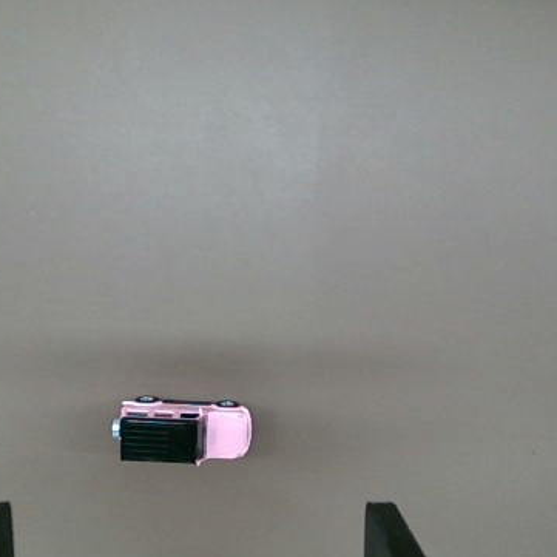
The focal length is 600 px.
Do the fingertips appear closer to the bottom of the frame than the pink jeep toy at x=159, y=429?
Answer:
yes
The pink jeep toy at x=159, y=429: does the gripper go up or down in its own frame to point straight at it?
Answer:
down
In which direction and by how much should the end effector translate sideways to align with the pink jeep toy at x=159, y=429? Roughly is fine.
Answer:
left 5 cm
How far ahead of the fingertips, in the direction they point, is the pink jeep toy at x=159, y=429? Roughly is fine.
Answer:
roughly 38 cm
